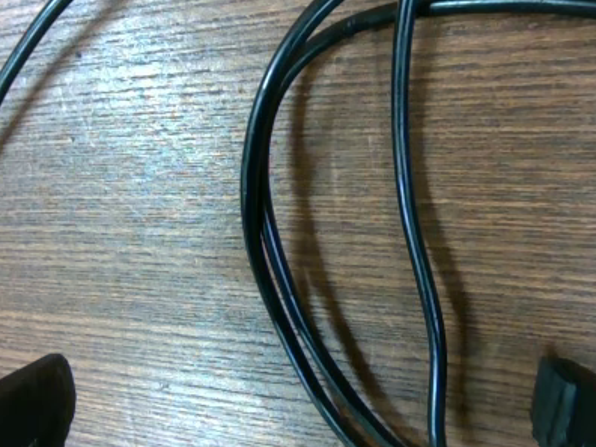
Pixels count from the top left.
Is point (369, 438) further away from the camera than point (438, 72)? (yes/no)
Yes
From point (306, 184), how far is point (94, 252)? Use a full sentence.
From point (306, 184) to point (94, 252) it is 6.3 centimeters.
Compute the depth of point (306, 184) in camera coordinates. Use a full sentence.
Measured from the camera, point (306, 184) is 10.7 centimeters away.
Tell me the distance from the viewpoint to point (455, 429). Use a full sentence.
The distance from the camera to point (455, 429) comes out to 10.6 centimeters.
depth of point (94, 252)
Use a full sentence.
The distance between the lens and point (94, 252) is 13.0 centimeters.
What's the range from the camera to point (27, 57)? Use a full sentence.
The distance from the camera to point (27, 57) comes out to 12.5 centimeters.
